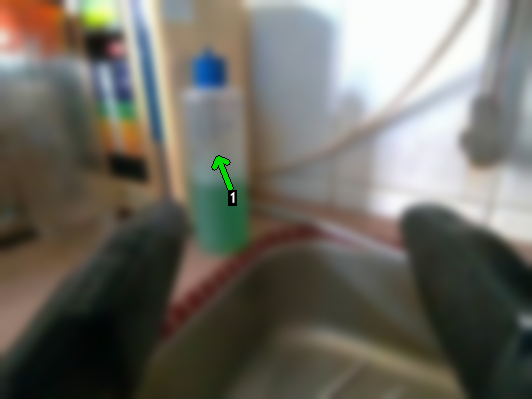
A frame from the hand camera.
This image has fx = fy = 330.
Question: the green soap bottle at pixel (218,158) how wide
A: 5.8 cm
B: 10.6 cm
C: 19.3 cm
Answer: A

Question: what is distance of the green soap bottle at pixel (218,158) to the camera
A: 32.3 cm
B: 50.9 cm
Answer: A

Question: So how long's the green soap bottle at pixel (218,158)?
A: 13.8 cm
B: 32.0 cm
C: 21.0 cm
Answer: C

